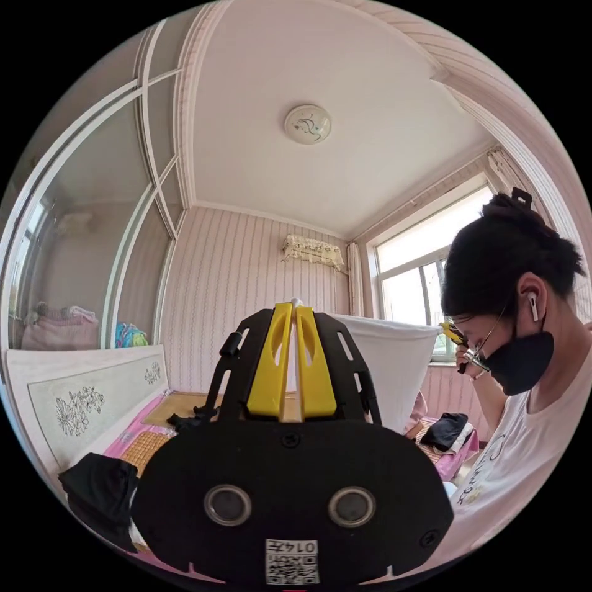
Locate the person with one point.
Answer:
[519, 365]

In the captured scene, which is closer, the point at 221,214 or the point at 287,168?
the point at 287,168

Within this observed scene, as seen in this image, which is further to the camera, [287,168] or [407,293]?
[407,293]

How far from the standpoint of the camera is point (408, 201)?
7.034 feet

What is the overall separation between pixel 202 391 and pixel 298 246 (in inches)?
98.54

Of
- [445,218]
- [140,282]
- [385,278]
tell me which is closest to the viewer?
[140,282]

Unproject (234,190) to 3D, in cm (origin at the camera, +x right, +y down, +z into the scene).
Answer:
(-89.3, -154.9, 221.6)

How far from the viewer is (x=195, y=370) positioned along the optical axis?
1.920 metres

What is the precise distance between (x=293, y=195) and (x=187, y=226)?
1.672m

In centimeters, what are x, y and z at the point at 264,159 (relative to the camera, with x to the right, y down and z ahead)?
(-38.7, -167.6, 176.6)

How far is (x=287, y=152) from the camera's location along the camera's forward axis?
5.545 feet

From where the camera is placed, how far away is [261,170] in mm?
1925

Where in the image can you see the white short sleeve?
(388, 365)

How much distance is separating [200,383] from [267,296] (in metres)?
1.515

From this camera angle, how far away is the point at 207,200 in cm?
234.6

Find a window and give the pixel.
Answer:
[413,290]

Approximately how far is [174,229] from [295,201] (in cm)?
182.2

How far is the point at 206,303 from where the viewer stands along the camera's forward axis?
2158 mm

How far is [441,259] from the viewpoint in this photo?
188.1 centimetres

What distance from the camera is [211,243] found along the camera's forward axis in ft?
7.673
